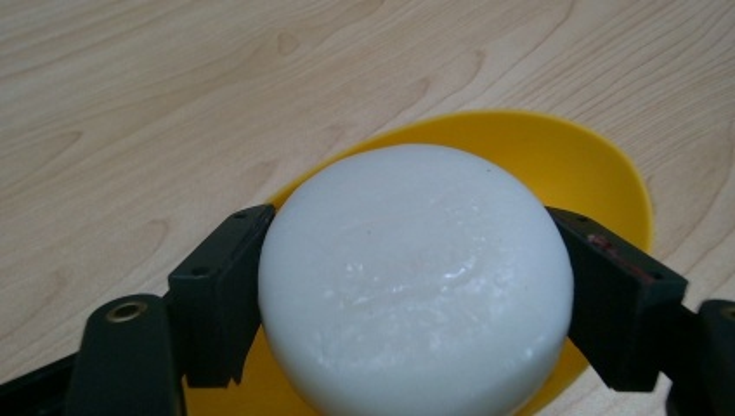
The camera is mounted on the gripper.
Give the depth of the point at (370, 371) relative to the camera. 6.1 cm.
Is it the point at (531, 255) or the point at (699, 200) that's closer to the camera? The point at (531, 255).
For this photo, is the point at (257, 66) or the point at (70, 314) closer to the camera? The point at (70, 314).
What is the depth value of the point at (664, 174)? 16.3 cm.
